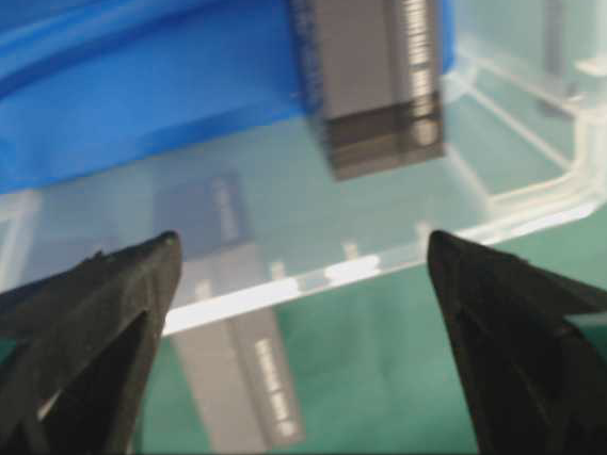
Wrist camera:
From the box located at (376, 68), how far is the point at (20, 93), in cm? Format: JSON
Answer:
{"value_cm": 18}
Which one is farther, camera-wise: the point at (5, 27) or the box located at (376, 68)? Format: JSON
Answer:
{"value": "point at (5, 27)"}
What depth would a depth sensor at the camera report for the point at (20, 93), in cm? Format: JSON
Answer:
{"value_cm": 34}
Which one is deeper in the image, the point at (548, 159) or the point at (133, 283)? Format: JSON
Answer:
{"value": "point at (548, 159)"}
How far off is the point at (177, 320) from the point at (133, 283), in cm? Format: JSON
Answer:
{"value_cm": 13}
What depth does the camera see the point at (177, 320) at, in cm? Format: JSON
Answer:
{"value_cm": 26}
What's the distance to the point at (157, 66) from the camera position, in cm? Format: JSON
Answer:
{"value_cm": 34}
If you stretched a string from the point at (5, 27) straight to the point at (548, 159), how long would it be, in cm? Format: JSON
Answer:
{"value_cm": 26}
